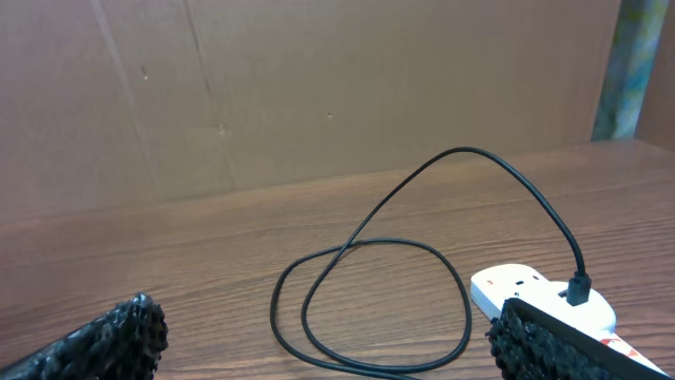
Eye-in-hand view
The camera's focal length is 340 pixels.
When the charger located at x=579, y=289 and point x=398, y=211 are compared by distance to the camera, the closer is the charger located at x=579, y=289.
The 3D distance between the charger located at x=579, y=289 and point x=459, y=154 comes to 42 cm.
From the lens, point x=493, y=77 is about 57 cm away.
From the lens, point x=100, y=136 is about 60 cm away.
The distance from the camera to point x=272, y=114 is 59 cm.
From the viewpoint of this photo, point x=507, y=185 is 52 cm away.
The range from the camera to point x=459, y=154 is 63 cm.
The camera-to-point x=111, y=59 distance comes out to 55 cm.
